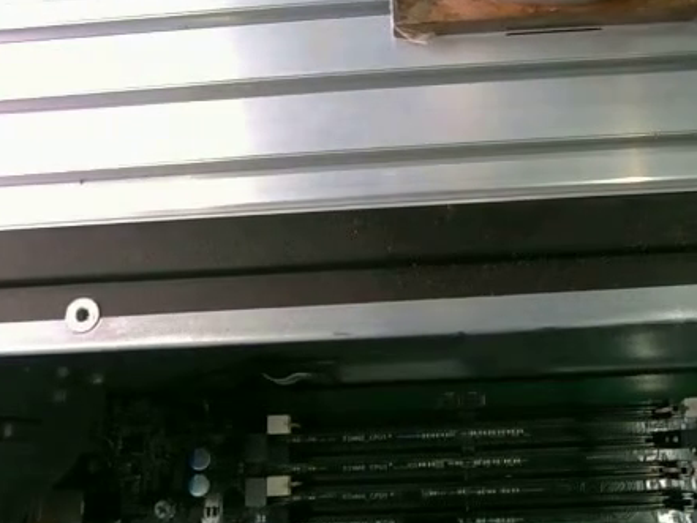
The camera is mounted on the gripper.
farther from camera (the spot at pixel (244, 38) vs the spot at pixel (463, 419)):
The spot at pixel (244, 38).
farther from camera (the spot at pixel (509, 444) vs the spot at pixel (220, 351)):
The spot at pixel (509, 444).
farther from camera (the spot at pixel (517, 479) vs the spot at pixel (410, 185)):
The spot at pixel (410, 185).
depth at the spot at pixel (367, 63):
29.6 centimeters.
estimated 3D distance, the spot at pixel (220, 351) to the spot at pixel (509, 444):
15.5 centimeters.
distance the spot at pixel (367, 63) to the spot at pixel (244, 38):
6.2 centimeters.
